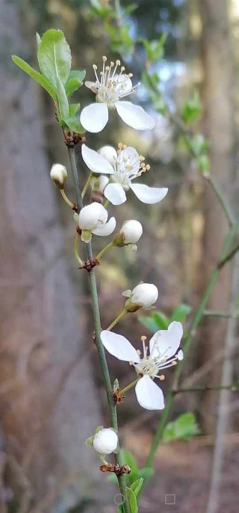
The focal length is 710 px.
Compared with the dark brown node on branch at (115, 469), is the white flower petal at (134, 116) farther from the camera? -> yes
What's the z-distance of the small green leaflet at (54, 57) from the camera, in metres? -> The depth is 0.181m.
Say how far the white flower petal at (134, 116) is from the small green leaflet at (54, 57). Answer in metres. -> Somewhere around 0.029m.
